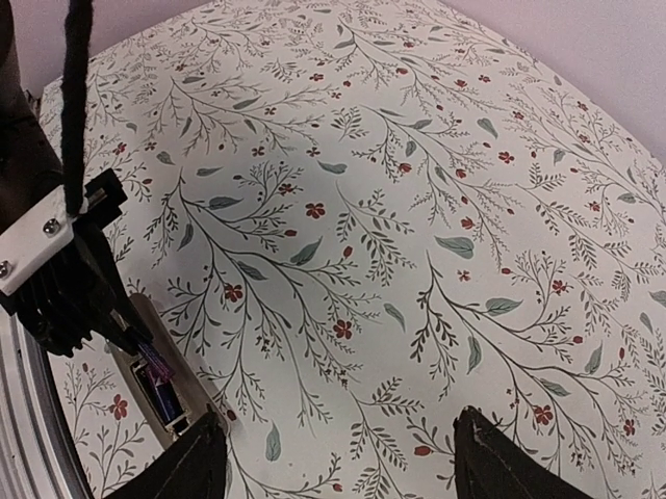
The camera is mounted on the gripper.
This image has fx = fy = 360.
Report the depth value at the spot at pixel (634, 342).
224 millimetres

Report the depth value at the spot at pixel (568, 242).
274 millimetres

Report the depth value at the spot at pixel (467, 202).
297 millimetres

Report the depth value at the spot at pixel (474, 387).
222 millimetres

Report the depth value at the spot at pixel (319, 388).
227 millimetres

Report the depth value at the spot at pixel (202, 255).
280 millimetres

